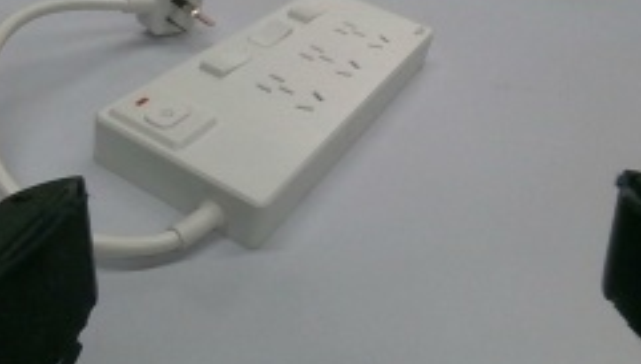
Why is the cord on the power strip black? It isn't black, the cord is white.
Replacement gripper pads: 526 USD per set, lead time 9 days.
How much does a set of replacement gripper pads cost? A set costs 526 USD.
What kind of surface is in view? A plain, pale grey surface
Range to the power strip located at column 261, row 107, in mm? 268 millimetres
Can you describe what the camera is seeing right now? A white power strip with several sockets and switches lies at an angle, with its thick white cord curving around to a plug at the top left. Two dark gripper fingers show at the left and right edges.
